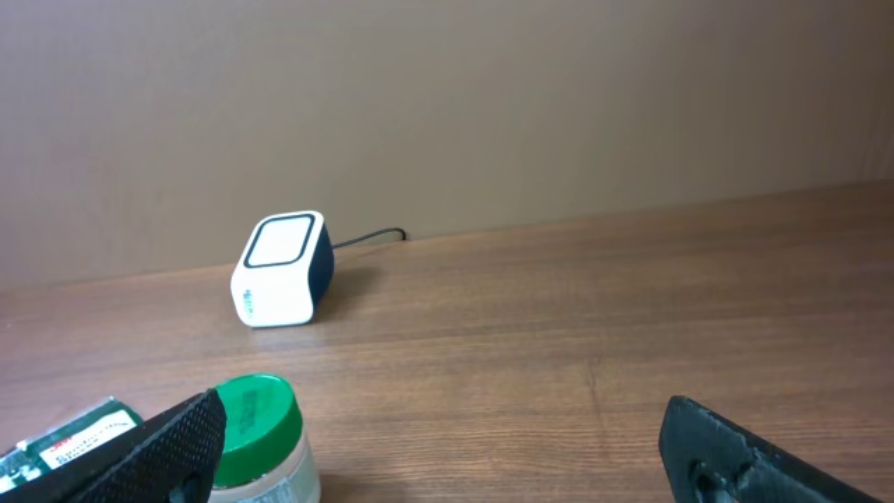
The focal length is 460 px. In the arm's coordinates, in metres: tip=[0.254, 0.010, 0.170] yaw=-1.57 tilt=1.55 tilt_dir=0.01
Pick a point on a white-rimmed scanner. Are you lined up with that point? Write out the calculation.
White-rimmed scanner: at (281, 278)
Where the gripper would land, going straight down: below the image
Error right in the image ≈ -0.197 m
Error up in the image ≈ 0.341 m
Image right, in the arm's axes = (cos(yaw), sin(yaw)) = (cos(-1.57), sin(-1.57)) = (0.001, -1.000)
Image up, in the arm's axes = (-sin(yaw), cos(yaw)) = (1.000, 0.001)
Move = error right × image right + error up × image up = -0.197 × (0.001, -1.000) + 0.341 × (1.000, 0.001) = (0.341, 0.197) m
New position = tip + move = (0.254, 0.010) + (0.341, 0.197) = (0.595, 0.207) m
Distance to move = √(0.341² + 0.197²) = 0.394 m
Lined up (within 0.02 m)? 0.394 ≥ 0.02, so no
